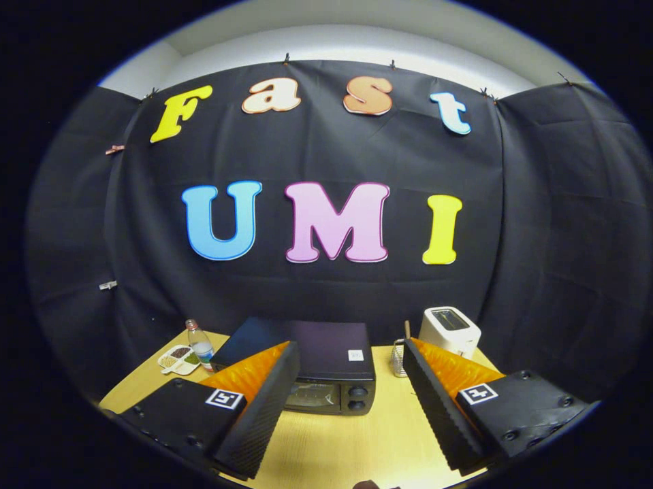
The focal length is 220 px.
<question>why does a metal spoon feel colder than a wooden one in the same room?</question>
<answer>Metal conducts heat away from your hand faster than wood does.</answer>
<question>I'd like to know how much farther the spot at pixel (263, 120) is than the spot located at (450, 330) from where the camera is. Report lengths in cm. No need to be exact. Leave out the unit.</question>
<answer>13</answer>
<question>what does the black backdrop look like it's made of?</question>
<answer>It looks like fabric, hung up like a curtain.</answer>
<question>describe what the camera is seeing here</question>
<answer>A fisheye view past two gripper fingers of a wooden table with a dark oven, a bottle and a white appliance, in front of a black curtain with colourful letters reading Fast UMI.</answer>
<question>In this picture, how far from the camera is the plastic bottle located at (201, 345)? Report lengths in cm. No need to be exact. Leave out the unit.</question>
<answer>48</answer>
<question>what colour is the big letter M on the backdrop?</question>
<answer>Pinkish purple</answer>
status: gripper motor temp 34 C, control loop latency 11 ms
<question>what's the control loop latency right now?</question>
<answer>The control loop latency is 11 ms.</answer>
